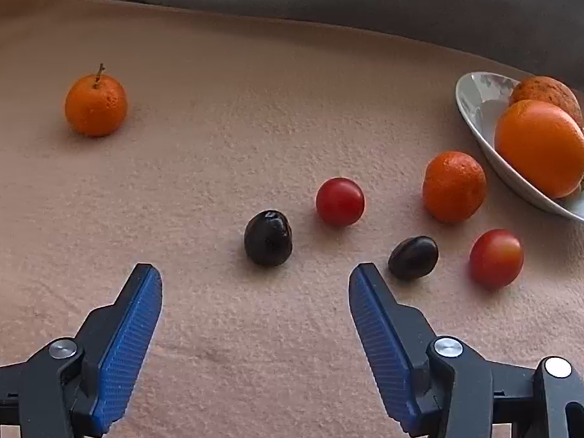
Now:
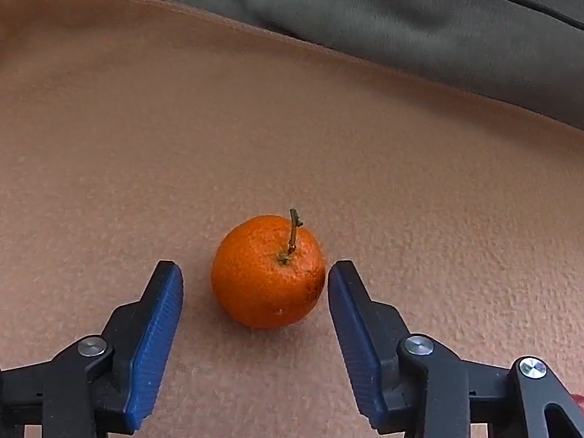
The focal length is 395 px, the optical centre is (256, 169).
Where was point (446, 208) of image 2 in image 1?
[236, 80]
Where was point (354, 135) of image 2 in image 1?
[175, 49]
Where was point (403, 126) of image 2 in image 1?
[215, 42]
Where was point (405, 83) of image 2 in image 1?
[223, 19]
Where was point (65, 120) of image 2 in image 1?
[1, 62]
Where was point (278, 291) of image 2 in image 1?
[91, 99]
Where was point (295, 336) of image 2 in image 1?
[112, 138]
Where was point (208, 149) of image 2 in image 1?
[79, 64]
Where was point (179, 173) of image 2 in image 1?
[61, 76]
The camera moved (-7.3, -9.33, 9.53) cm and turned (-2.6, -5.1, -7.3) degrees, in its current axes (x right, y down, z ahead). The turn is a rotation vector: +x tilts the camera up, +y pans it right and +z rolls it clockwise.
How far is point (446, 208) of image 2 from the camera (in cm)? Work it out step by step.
In image 1: (236, 80)
Lens distortion: too large to triangulate
Depth ≈ 17.4 cm
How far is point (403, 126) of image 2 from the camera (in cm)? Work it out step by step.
In image 1: (215, 42)
Lens distortion: too large to triangulate
Depth ≈ 20.5 cm
